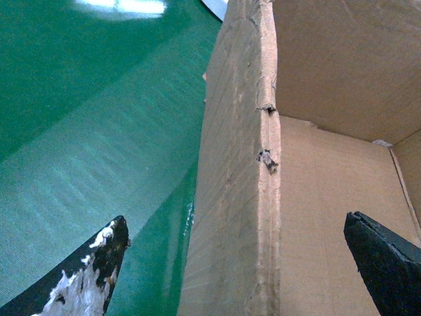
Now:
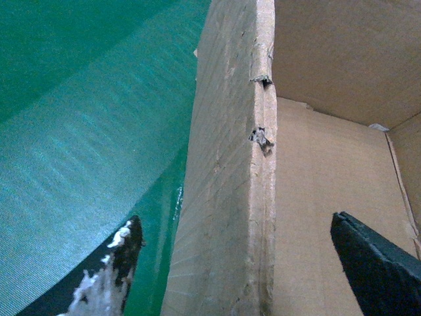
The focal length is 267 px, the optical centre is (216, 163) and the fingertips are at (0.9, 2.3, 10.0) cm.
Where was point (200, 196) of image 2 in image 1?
[212, 211]
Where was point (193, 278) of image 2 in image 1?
[208, 286]
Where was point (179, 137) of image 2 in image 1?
[189, 155]
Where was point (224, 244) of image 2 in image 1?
[237, 252]
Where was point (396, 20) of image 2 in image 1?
[392, 44]
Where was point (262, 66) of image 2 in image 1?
[267, 96]
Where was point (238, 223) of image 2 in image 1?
[248, 233]
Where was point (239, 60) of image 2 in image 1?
[246, 89]
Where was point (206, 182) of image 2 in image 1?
[217, 197]
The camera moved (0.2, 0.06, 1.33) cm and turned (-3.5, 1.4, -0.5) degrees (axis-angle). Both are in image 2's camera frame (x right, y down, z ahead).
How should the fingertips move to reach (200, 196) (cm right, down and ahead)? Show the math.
Match in image 1: (212, 211)
Lens distortion: small
With the camera's turn undone = (212, 211) rotated by (3.5, -1.4, 0.5) degrees = (205, 194)
Parallax in x = 205 - 200 = 5 px, too small to triangulate
Depth ≈ 14.6 cm
Right of the camera = (x - centre x) · depth / focal length = (200 - 216) · 14.6 / 267 = -0.9 cm
Down from the camera = (y - centre y) · depth / focal length = (196 - 163) · 14.6 / 267 = 1.8 cm
From the fingertips = (right, down, depth) - fingertips = (-0.9, 1.8, 14.6) - (0.9, 2.3, 10.0) = (-1.8, -0.5, 4.6) cm
Between the fingers? no
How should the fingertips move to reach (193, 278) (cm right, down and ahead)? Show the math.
Match in image 1: (208, 286)
Lens distortion: small
With the camera's turn undone = (208, 286) rotated by (3.5, -1.4, 0.5) degrees = (201, 267)
Parallax in y = 267 - 278 = -11 px
Pixels from centre = 267 - 163 = 104 px
Depth = (focal length · move down - pixels from centre · move ahead) / parallax = (267 · 0.06 - 104 · 1.33) / (-11) = (16.02 - 138.32) / (-11) = -122.3 / (-11) = 11.1 cm
Right of the camera = (x - centre x) · depth / focal length = (193 - 216) · 11.1 / 267 = -1.0 cm
Down from the camera = (y - centre y) · depth / focal length = (278 - 163) · 11.1 / 267 = 4.8 cm
From the fingertips = (right, down, depth) - fingertips = (-1.0, 4.8, 11.1) - (0.9, 2.3, 10.0) = (-1.9, 2.5, 1.1) cm
Between the fingers? no
